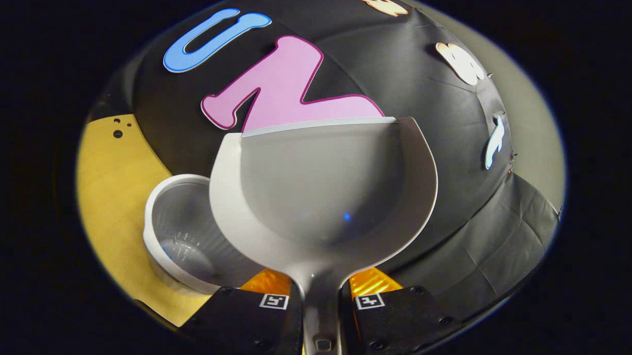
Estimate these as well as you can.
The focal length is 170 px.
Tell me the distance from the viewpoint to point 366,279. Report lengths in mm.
approximately 83 millimeters
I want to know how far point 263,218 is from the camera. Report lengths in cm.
approximately 14.6 centimeters
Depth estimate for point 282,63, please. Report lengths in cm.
approximately 26.6 centimeters
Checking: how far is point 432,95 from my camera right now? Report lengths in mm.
approximately 310 millimeters
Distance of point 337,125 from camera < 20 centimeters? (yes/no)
yes
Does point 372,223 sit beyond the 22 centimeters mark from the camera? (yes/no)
no
